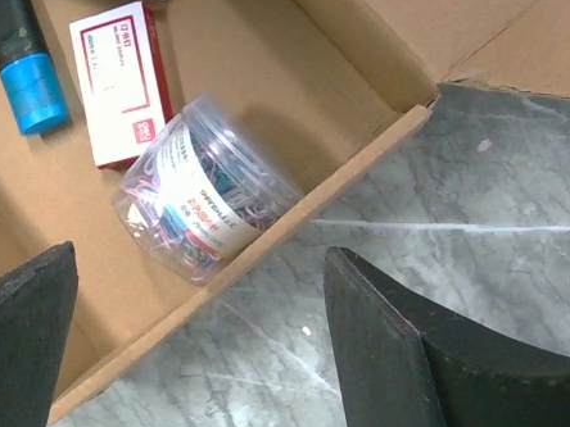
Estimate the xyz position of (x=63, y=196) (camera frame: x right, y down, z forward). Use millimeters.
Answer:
(-109, -8, 264)

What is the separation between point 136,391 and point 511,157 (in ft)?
0.648

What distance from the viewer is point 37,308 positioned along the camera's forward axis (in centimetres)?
11.5

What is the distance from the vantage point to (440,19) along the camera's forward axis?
181mm

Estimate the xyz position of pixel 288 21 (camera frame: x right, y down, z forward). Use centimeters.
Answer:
(0.1, -8.5, 24.5)

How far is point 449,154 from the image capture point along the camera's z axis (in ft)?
0.783

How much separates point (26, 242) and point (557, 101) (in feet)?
0.810

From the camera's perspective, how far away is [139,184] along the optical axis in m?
0.211

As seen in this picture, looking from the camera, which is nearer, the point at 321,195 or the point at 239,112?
the point at 321,195

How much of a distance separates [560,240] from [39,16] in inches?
10.12

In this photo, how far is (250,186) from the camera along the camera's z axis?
196 millimetres

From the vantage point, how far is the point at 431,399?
78 millimetres

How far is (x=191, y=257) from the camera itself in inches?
8.22

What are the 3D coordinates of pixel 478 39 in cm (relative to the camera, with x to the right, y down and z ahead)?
(6.0, -5.5, 18.0)

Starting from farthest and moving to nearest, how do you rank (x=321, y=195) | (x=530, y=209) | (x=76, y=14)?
1. (x=76, y=14)
2. (x=530, y=209)
3. (x=321, y=195)

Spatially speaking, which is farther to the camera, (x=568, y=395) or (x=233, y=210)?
(x=233, y=210)

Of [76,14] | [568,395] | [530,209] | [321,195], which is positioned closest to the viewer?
[568,395]

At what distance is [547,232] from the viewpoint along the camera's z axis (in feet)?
0.770

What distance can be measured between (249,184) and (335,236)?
0.213 feet

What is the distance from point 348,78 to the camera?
0.796 ft

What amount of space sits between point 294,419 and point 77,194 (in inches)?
5.75

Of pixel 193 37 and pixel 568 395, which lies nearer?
pixel 568 395

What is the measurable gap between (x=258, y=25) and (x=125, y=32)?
2.36 inches
